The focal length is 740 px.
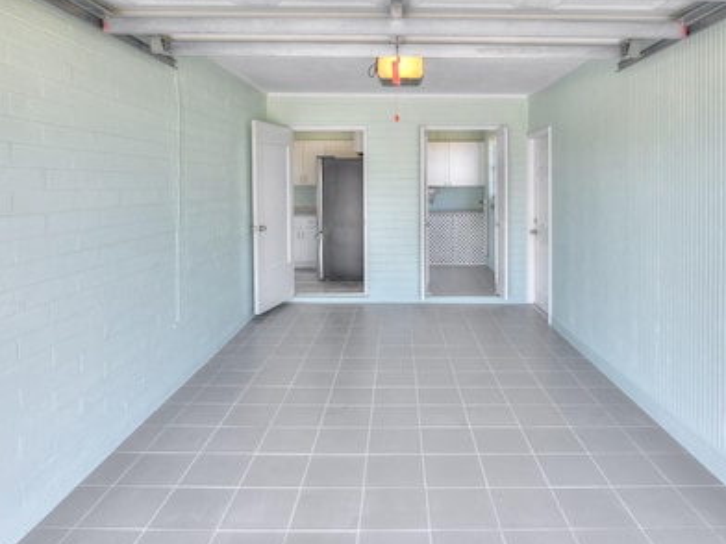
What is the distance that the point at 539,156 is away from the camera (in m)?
8.07

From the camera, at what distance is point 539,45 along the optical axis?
4450mm

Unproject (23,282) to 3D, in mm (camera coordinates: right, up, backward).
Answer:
(-1298, -41, -2890)

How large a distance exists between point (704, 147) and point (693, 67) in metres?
0.46

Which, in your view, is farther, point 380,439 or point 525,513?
point 380,439

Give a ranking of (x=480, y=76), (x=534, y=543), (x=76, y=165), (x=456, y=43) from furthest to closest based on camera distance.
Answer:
(x=480, y=76) → (x=456, y=43) → (x=76, y=165) → (x=534, y=543)

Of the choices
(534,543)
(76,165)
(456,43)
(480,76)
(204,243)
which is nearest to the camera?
(534,543)

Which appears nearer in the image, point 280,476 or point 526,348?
point 280,476

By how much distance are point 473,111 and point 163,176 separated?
4562 millimetres

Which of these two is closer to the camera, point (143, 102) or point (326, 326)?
point (143, 102)

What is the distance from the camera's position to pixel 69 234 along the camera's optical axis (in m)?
3.31

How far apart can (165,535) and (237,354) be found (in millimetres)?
3205

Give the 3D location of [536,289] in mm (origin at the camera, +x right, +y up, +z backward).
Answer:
(1996, -205, -8384)

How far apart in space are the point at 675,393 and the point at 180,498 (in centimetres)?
260

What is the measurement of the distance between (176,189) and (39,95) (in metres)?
1.96

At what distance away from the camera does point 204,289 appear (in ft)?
19.0

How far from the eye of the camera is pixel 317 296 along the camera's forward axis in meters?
8.78

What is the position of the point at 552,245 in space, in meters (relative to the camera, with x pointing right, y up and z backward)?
(1.82, 0.26, -6.99)

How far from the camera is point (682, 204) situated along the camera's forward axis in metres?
3.78

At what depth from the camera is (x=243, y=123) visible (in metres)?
7.19

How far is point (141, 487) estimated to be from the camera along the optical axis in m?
3.33

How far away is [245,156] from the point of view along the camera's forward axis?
23.8ft

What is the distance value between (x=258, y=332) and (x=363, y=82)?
8.66 ft
